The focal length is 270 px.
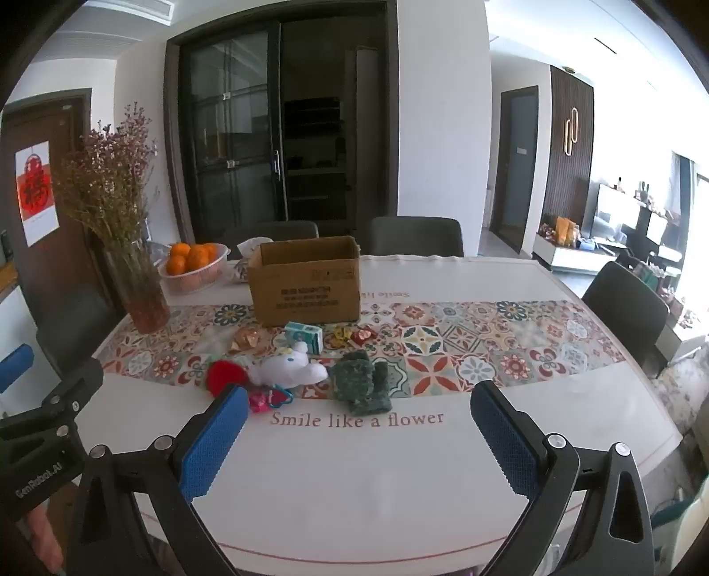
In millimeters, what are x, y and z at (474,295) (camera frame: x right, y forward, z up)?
(323, 713, 26)

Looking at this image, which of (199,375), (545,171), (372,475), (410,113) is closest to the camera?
(372,475)

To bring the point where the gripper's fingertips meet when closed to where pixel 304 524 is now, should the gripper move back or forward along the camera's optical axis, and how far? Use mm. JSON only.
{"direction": "forward", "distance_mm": 134}

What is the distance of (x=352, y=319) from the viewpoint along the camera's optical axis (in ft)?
2.026

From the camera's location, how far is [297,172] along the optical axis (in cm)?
175.5

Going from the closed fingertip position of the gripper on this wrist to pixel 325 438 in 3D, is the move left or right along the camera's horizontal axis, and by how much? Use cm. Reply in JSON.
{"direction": "left", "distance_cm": 5.2}

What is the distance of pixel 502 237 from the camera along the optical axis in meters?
3.448

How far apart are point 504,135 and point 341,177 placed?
280.9 centimetres

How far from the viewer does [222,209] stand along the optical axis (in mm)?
1745

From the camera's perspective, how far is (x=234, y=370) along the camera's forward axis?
43.2 cm

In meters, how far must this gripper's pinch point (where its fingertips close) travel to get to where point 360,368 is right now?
0.330

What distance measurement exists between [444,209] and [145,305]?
1.682 meters

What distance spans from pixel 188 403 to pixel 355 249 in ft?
1.560

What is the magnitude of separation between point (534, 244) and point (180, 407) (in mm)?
3248

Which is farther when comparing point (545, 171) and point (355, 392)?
point (545, 171)

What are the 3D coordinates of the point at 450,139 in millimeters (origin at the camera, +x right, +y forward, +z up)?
(563, 1391, 1017)

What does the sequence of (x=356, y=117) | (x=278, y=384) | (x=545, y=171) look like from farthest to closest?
(x=545, y=171) > (x=356, y=117) > (x=278, y=384)

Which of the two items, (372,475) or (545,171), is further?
(545,171)

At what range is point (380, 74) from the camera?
1320 mm

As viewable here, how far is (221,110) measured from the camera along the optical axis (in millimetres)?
1326

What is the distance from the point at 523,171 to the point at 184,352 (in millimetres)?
3706

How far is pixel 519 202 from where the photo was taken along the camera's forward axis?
9.474 feet

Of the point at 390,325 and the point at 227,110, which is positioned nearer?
the point at 390,325

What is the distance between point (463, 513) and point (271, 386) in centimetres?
35.2

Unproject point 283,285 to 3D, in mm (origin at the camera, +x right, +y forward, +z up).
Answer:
(-155, 549, 41)

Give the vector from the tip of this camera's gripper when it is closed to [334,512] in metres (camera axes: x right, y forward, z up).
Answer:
(-0.032, 0.151, -0.235)

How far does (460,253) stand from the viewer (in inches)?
38.37
